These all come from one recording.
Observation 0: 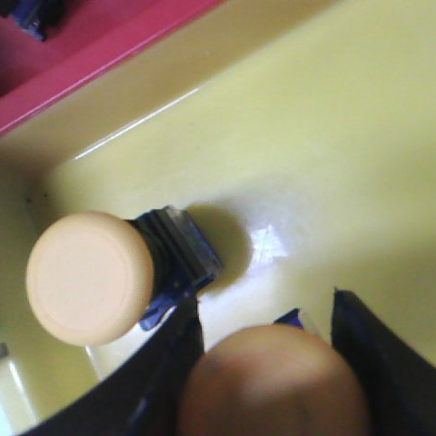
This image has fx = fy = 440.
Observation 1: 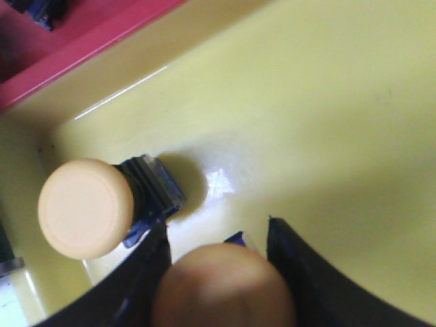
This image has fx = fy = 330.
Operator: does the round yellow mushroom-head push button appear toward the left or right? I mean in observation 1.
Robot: left
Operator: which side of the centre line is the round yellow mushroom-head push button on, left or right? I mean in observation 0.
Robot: left
